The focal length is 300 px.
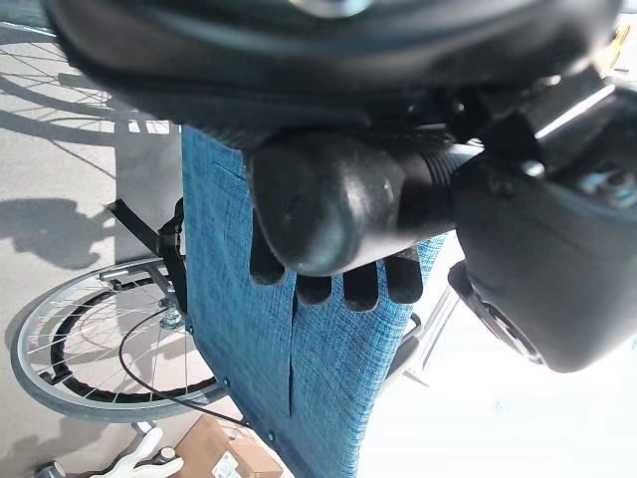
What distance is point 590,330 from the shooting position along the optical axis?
61mm

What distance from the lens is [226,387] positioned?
1.523ft

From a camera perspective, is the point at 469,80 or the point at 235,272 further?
the point at 235,272

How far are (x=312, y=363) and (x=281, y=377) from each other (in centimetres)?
7.3

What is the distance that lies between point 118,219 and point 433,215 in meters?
0.885

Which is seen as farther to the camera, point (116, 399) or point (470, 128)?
point (116, 399)

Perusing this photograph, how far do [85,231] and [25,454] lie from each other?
0.672 meters

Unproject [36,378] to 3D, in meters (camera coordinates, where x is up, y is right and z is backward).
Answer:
(-0.213, -0.485, -0.484)

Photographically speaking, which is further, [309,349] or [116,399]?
[116,399]

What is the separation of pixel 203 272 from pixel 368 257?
0.422 m

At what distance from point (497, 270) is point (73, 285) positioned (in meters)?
0.957

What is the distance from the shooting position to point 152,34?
0.141 ft

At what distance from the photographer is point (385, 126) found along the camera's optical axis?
66 mm

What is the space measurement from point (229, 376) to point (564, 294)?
47.6 cm

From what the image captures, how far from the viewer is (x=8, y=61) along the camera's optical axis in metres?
0.522

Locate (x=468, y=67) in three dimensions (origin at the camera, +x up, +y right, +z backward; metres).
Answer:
(0.031, 0.023, -0.051)

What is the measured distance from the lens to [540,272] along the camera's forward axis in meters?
0.061

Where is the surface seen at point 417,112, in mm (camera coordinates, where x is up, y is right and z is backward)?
(28, 17, -63)

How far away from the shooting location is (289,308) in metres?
0.305

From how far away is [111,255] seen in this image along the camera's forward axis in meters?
0.782

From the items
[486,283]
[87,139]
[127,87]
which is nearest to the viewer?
[127,87]

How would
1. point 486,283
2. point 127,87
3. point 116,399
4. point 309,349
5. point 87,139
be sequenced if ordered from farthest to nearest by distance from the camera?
1. point 87,139
2. point 116,399
3. point 309,349
4. point 486,283
5. point 127,87

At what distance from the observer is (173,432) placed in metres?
1.218
